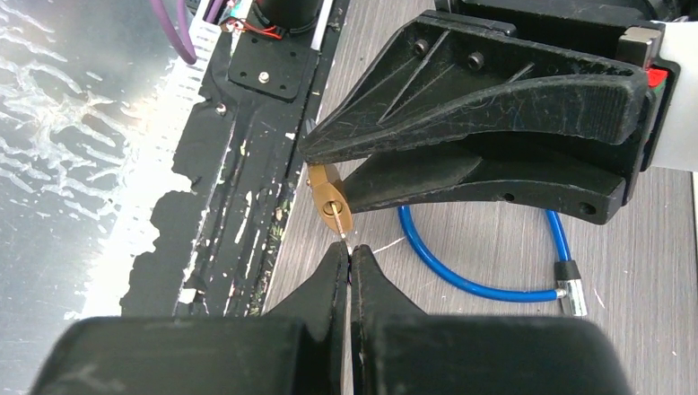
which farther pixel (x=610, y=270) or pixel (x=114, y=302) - pixel (x=610, y=270)
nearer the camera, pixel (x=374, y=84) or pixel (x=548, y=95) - pixel (x=548, y=95)
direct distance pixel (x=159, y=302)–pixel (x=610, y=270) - 50 cm
